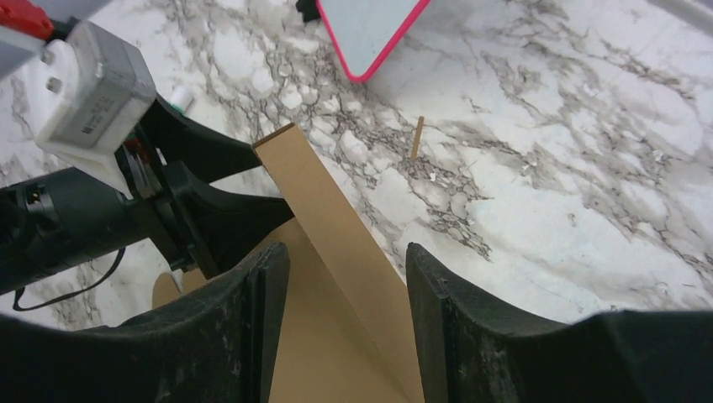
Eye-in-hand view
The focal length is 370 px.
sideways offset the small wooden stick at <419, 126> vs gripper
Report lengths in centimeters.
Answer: right: 6.7 centimeters
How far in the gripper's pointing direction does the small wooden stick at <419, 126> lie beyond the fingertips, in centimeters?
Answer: roughly 21.2 centimeters
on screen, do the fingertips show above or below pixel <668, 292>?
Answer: above
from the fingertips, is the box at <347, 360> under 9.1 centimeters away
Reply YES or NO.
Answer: NO
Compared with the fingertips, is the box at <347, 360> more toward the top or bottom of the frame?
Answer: bottom
